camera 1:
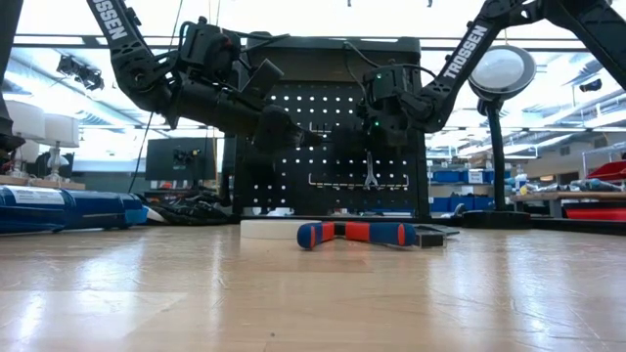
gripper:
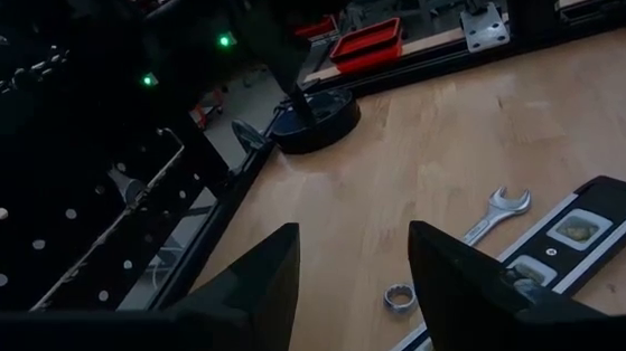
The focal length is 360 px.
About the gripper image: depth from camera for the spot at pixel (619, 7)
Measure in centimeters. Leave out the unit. 41.1
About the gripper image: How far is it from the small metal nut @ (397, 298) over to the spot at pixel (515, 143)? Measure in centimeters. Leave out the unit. 19.3
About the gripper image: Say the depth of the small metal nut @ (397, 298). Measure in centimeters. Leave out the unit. 25.6
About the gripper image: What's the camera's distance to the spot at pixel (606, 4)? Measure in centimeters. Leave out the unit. 42.7
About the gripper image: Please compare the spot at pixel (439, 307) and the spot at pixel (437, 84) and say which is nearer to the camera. spot at pixel (439, 307)
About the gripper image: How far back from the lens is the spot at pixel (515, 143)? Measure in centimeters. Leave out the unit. 33.5
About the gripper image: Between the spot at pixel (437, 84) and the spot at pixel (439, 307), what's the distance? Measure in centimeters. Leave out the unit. 46.5
